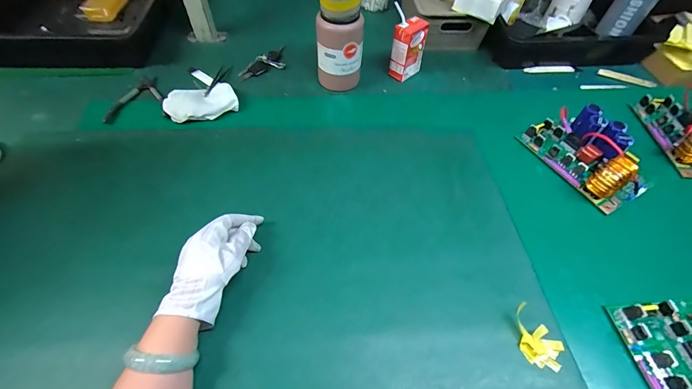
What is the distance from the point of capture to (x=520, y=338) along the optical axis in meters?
0.392

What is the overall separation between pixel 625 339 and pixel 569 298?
0.224 ft

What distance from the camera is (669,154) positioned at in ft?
1.893

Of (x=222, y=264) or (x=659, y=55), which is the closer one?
(x=222, y=264)

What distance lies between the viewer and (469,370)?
0.373 meters

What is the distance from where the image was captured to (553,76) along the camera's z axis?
72.3 cm

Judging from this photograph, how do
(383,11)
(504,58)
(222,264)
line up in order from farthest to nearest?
(383,11)
(504,58)
(222,264)

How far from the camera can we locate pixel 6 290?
40.1cm

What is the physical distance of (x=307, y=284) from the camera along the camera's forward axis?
0.436m

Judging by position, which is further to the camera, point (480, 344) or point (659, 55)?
point (659, 55)

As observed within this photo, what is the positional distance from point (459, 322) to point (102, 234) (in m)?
0.490

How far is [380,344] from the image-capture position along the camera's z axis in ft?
1.285

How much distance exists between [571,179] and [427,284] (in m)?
0.315

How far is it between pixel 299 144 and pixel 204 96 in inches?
8.44

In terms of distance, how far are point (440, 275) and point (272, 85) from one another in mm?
503

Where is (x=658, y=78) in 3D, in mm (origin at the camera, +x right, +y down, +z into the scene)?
(692, -256, 712)

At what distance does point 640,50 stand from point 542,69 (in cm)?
23.0

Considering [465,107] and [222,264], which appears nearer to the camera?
[222,264]

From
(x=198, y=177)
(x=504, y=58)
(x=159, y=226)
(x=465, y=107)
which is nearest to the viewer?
(x=159, y=226)

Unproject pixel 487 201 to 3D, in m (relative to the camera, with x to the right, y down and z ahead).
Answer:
(0.227, 0.012, 0.515)

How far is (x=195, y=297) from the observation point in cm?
35.2

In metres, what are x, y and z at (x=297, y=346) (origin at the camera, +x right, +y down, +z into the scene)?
(-0.059, 0.186, 0.393)

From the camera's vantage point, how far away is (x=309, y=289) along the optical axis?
433 mm
